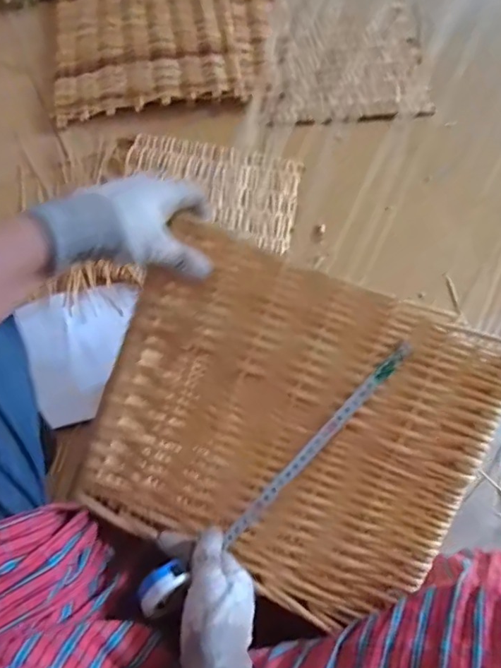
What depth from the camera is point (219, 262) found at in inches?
20.24

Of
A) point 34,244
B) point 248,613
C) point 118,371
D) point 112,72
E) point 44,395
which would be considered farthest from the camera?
point 112,72

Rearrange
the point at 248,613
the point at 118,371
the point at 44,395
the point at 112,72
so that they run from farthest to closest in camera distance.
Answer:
the point at 112,72 > the point at 44,395 > the point at 118,371 > the point at 248,613

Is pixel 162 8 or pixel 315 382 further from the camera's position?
pixel 162 8

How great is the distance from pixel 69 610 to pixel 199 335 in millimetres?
255

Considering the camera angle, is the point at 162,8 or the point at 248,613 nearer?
the point at 248,613

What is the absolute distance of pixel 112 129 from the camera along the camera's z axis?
1072mm

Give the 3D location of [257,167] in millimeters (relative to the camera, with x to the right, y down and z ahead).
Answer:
(13, -308, 1026)

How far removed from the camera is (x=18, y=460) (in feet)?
1.553

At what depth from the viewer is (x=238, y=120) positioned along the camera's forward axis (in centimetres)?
106.7

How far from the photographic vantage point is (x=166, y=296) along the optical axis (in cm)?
52.9

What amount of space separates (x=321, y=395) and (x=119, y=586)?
25.1cm

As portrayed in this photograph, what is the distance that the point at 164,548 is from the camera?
51.6cm

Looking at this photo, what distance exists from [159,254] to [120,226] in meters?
0.042

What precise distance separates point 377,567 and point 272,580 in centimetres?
9.9

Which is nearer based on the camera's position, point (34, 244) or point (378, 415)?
point (34, 244)

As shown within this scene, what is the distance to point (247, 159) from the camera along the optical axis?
1.029 metres

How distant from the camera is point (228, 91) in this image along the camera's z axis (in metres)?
1.045

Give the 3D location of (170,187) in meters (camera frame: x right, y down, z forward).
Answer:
(-0.069, -0.126, 0.483)

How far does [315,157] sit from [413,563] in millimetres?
792

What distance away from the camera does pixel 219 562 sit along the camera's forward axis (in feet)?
1.613

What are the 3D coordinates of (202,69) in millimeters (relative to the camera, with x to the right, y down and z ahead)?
(-91, -506, 1069)

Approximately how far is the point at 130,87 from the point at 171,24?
0.189m
